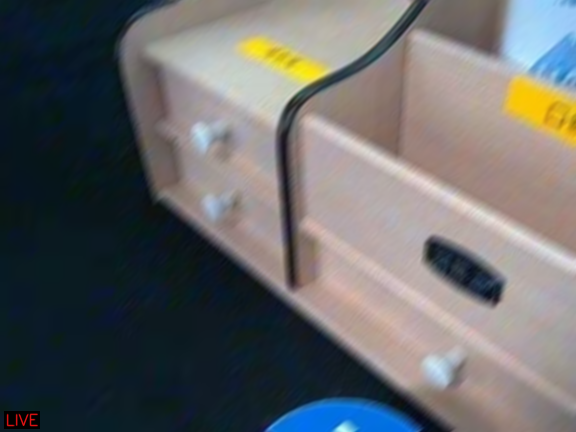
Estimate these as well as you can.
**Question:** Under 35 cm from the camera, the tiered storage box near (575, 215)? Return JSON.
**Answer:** {"value": true}

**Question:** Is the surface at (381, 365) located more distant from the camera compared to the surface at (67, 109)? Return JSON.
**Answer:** {"value": false}

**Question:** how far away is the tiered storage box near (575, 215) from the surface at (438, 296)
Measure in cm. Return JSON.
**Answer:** {"value_cm": 5.9}

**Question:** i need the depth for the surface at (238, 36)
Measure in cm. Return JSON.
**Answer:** {"value_cm": 31.2}

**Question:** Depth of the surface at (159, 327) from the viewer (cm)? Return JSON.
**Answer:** {"value_cm": 28.5}

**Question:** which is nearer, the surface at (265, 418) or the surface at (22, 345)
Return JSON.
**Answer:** {"value": "surface at (265, 418)"}

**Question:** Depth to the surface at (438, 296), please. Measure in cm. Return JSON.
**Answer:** {"value_cm": 21.7}

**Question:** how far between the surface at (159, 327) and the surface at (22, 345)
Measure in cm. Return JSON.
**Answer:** {"value_cm": 5.9}

